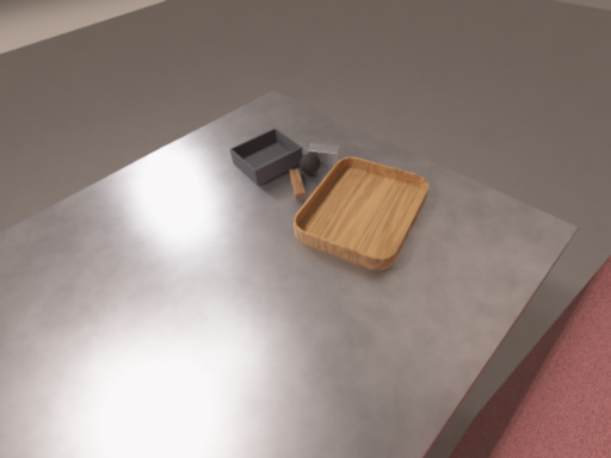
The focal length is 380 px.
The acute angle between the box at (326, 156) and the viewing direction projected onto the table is 72 degrees.
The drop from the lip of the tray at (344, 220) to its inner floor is 1.0 in.
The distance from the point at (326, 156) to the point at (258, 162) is 5.9 in.
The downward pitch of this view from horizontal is 47 degrees.
